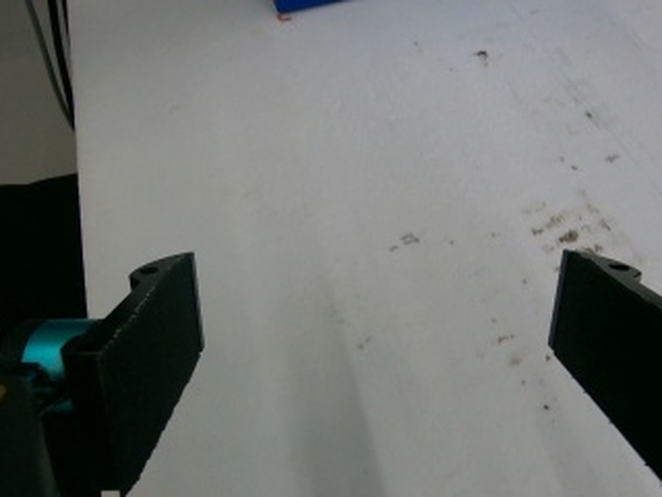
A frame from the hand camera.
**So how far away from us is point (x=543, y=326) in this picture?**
209mm

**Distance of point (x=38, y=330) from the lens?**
75mm

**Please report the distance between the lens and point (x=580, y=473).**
181mm

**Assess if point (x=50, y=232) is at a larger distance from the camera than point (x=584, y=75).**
yes

